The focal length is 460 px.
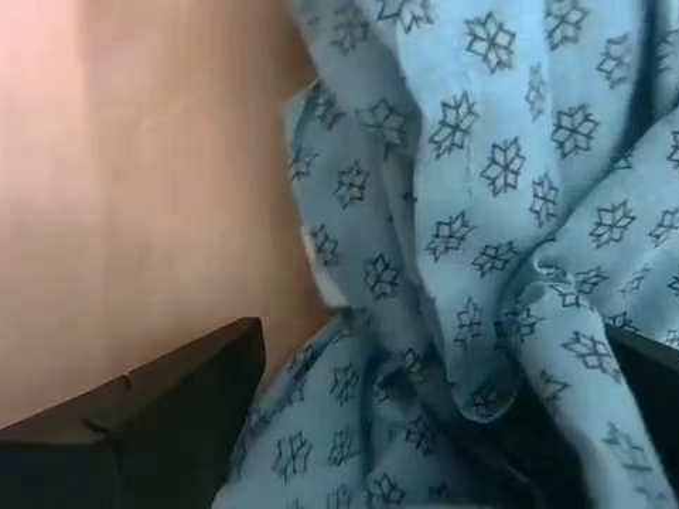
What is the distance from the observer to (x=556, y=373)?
0.08 meters

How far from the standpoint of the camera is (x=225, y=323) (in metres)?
0.10

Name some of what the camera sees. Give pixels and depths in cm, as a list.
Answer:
- teal cloth [497, 355]: 9.5 cm

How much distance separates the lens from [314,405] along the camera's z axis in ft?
0.32

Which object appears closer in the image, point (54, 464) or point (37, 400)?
point (54, 464)

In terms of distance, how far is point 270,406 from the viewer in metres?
0.10

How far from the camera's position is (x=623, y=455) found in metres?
0.07

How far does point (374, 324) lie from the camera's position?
104 millimetres

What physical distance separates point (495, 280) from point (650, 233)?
1.35 inches

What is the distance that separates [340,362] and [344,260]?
23 mm

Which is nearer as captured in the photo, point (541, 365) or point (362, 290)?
point (541, 365)

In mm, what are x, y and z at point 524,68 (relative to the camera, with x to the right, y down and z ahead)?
(34, -34, 80)

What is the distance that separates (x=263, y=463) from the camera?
0.09m

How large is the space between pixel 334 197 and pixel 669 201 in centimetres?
7.0

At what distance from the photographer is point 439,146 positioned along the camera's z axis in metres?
0.08

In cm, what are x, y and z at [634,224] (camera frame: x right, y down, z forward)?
(6.1, -0.6, 8.9)

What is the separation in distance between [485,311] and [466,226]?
0.02 meters
